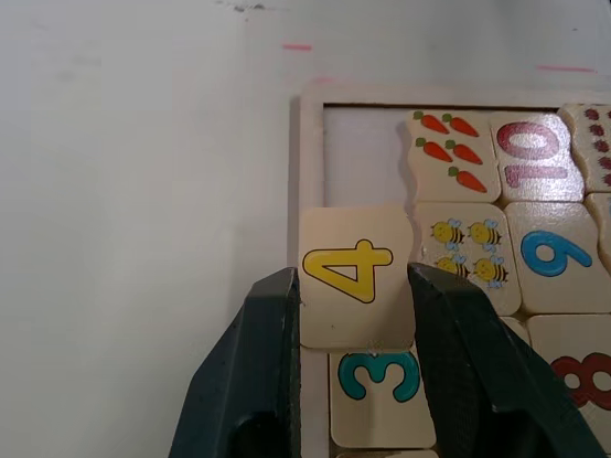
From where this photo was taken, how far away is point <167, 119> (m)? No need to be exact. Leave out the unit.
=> 0.16
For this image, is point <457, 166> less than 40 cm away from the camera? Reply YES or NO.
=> YES
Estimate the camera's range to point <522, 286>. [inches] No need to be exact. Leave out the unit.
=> 5
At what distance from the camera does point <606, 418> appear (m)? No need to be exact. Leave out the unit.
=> 0.11
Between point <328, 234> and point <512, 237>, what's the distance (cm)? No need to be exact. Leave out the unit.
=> 7
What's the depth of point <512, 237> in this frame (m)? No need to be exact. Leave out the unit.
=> 0.13
